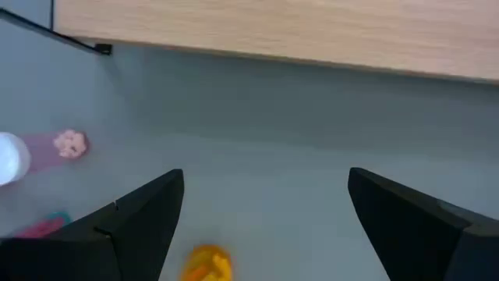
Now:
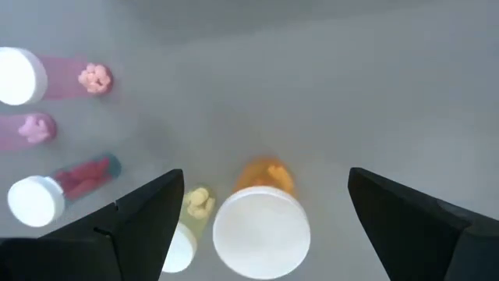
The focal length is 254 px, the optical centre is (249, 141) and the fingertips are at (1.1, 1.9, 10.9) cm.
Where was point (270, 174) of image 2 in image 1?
[215, 264]
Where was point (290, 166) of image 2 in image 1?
[233, 258]
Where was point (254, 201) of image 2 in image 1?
out of view
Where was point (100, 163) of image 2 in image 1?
[55, 221]
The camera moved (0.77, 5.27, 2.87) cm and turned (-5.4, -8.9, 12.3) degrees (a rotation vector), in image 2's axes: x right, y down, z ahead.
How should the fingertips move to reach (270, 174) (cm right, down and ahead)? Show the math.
Match in image 1: (215, 264)
Lens distortion: small
With the camera's turn undone = (215, 264) rotated by (5.4, 8.9, -12.3) degrees = (278, 236)
Parallax in y = 236 - 174 = 62 px
Pixels from centre = 236 - 141 = 95 px
Depth = (focal length · move down - pixels from centre · move ahead) / parallax = (254 · 5.27 - 95 · 2.87) / 62 = (1338.58 - 272.65) / 62 = 1065.93 / 62 = 17.2 cm
Right of the camera = (x - centre x) · depth / focal length = (270 - 249) · 17.2 / 254 = 1.4 cm
Down from the camera = (y - centre y) · depth / focal length = (174 - 141) · 17.2 / 254 = 2.2 cm
Offset = (right, down, depth) - fingertips = (1.4, 2.2, 17.2) - (1.1, 1.9, 10.9) = (0.3, 0.3, 6.3) cm
Would closing now pinch that exact spot? no
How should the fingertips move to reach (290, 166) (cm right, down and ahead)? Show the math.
Match in image 1: (233, 258)
Lens distortion: small
With the camera's turn undone = (233, 258) rotated by (5.4, 8.9, -12.3) degrees = (294, 228)
Parallax in y = 228 - 166 = 62 px
Pixels from centre = 228 - 141 = 87 px
Depth = (focal length · move down - pixels from centre · move ahead) / parallax = (254 · 5.27 - 87 · 2.87) / 62 = (1338.58 - 249.69) / 62 = 1088.89 / 62 = 17.6 cm
Right of the camera = (x - centre x) · depth / focal length = (290 - 249) · 17.6 / 254 = 2.8 cm
Down from the camera = (y - centre y) · depth / focal length = (166 - 141) · 17.6 / 254 = 1.7 cm
Offset = (right, down, depth) - fingertips = (2.8, 1.7, 17.6) - (1.1, 1.9, 10.9) = (1.7, -0.2, 6.7) cm
Would closing now pinch that exact spot? no
